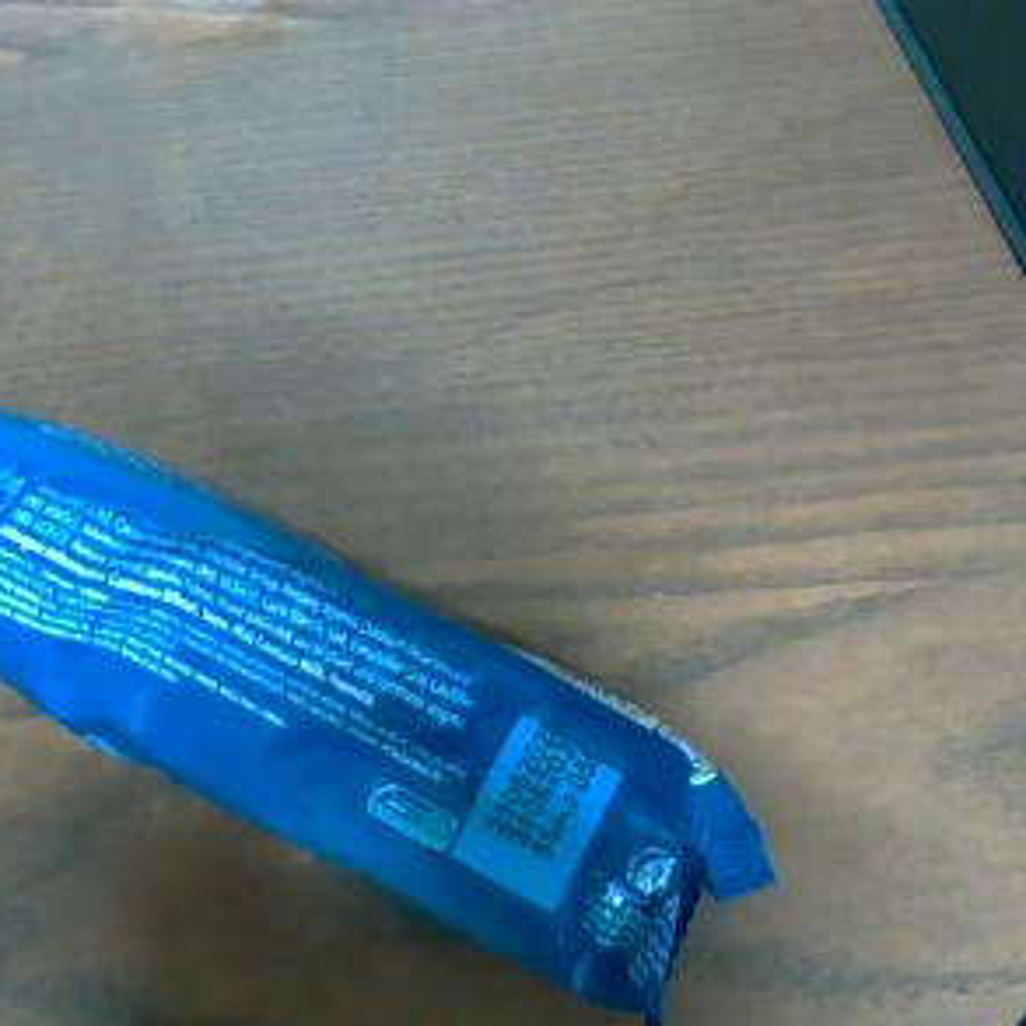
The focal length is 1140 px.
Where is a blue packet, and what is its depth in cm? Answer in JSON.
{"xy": [453, 768], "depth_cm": 16.5}
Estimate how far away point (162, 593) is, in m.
0.177
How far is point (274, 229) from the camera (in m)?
0.258
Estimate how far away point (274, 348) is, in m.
0.244
